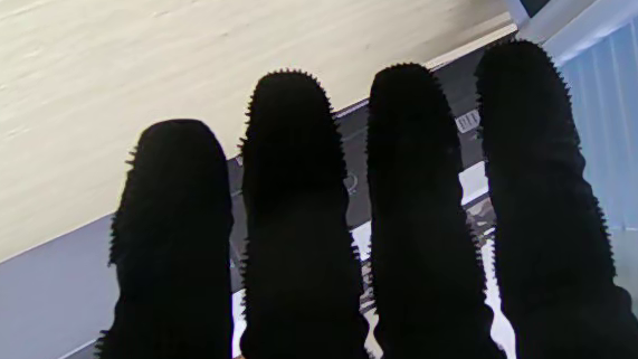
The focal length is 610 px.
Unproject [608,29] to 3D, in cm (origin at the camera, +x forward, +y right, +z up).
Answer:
(23.7, 12.0, 6.2)

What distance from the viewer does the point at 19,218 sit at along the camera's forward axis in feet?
1.303

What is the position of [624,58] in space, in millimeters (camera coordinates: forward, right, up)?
(251, 135, 53)

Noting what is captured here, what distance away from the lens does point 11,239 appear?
44.2 centimetres

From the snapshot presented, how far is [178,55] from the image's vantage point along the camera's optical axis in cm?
25.5

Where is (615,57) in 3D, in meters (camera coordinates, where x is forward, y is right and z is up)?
(0.257, 0.133, 0.055)

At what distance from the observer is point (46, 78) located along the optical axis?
0.222m

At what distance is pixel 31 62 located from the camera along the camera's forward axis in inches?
8.16

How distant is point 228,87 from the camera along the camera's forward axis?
1.062 ft

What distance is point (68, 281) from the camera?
0.602 metres

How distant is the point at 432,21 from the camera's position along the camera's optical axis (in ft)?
1.242

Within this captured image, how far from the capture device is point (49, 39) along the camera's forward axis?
19.7 cm
